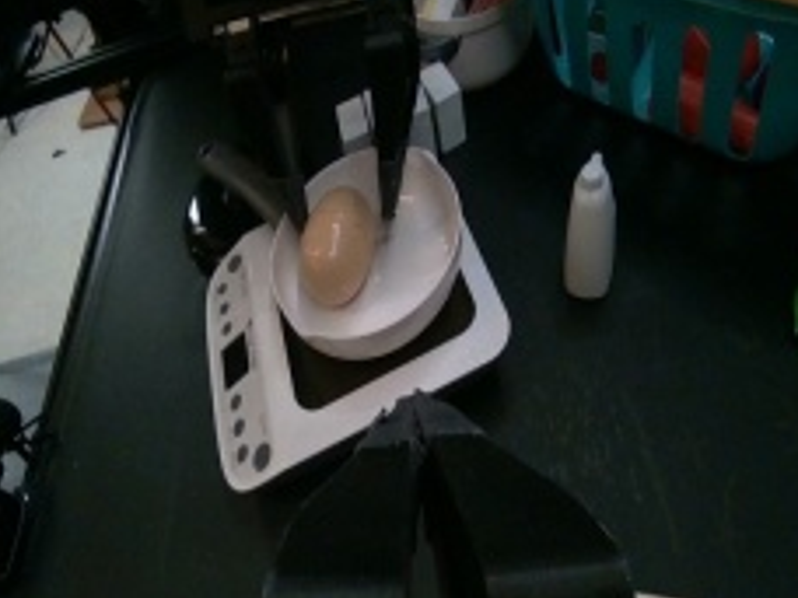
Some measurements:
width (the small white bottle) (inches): 1
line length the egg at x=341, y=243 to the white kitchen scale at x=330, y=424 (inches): 3
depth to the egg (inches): 12
